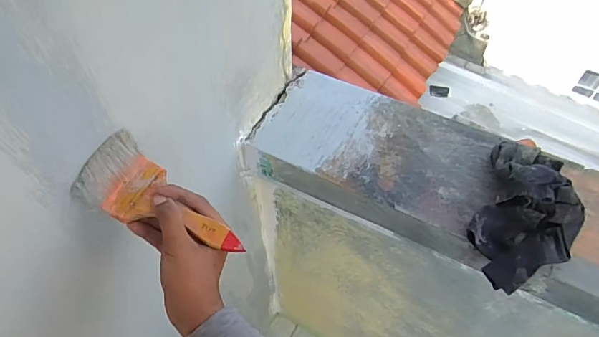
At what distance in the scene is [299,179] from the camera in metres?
0.691

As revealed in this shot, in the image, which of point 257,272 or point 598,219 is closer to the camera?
point 598,219

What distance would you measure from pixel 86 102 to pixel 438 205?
1.580 ft

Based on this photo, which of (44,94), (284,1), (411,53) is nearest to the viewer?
(44,94)

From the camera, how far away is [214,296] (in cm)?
41.0

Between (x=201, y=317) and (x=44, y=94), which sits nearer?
(x=44, y=94)

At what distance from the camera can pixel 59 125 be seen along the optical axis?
0.365m

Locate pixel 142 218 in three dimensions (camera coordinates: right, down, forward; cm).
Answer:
(-15.7, 5.0, 42.7)

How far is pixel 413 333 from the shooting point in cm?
101.1

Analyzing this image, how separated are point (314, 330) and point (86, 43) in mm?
1184

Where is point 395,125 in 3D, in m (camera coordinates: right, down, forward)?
(0.165, -0.073, 0.732)

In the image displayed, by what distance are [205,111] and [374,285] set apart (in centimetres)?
55.9

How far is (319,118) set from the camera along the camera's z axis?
743 millimetres

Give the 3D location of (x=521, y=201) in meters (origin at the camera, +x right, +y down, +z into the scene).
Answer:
(0.305, 0.045, 0.585)

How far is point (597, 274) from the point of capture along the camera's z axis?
22.06 inches

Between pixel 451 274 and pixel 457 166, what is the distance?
0.661 ft

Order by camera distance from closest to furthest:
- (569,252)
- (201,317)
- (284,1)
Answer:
1. (201,317)
2. (569,252)
3. (284,1)

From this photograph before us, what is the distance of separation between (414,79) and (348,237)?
76.46 inches

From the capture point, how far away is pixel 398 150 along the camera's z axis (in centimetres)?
69.8

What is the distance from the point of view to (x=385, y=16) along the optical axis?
2638mm

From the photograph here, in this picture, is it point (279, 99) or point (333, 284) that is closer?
point (279, 99)

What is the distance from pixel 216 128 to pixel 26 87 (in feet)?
1.054

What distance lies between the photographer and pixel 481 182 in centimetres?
65.1
